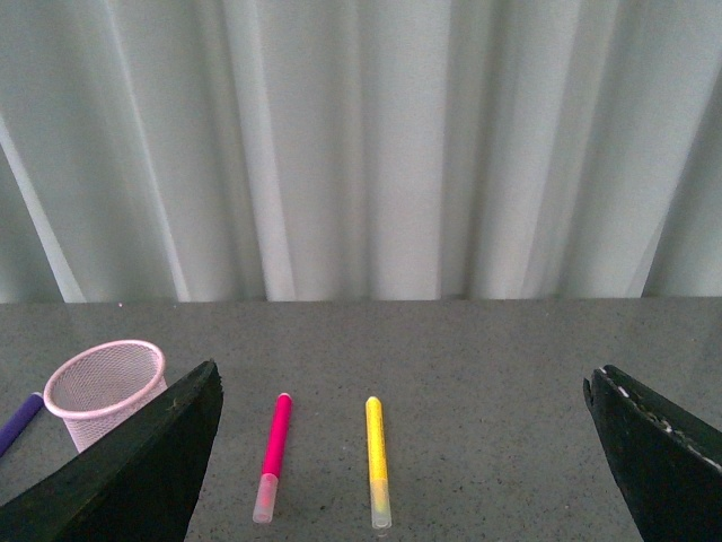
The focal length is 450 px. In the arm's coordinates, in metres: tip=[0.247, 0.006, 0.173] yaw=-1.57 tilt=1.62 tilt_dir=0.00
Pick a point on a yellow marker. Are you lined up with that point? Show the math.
Yellow marker: at (377, 457)
Spot straight below the gripper: below the image
Error right in the image ≈ -0.001 m
Error up in the image ≈ 0.201 m
Image right, in the arm's axes = (cos(yaw), sin(yaw)) = (cos(-1.57), sin(-1.57)) = (0.001, -1.000)
Image up, in the arm's axes = (-sin(yaw), cos(yaw)) = (1.000, 0.001)
Move = error right × image right + error up × image up = -0.001 × (0.001, -1.000) + 0.201 × (1.000, 0.001) = (0.201, 0.001) m
Target = tip + move = (0.247, 0.006) + (0.201, 0.001) = (0.448, 0.007) m
Length of the move = √(0.201² + 0.001²) = 0.201 m
Lined up (within 0.02 m)? 0.201 ≥ 0.02, so no
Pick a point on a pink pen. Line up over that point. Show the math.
Pink pen: at (272, 451)
Spot straight below the gripper: below the image
Error right in the image ≈ -0.095 m
Error up in the image ≈ 0.209 m
Image right, in the arm's axes = (cos(yaw), sin(yaw)) = (cos(-1.57), sin(-1.57)) = (0.001, -1.000)
Image up, in the arm's axes = (-sin(yaw), cos(yaw)) = (1.000, 0.001)
Move = error right × image right + error up × image up = -0.095 × (0.001, -1.000) + 0.209 × (1.000, 0.001) = (0.209, 0.095) m
Target = tip + move = (0.247, 0.006) + (0.209, 0.095) = (0.456, 0.101) m
Length of the move = √(0.209² + 0.095²) = 0.230 m
Lined up to begin with (within 0.02 m)? 0.230 ≥ 0.02, so no
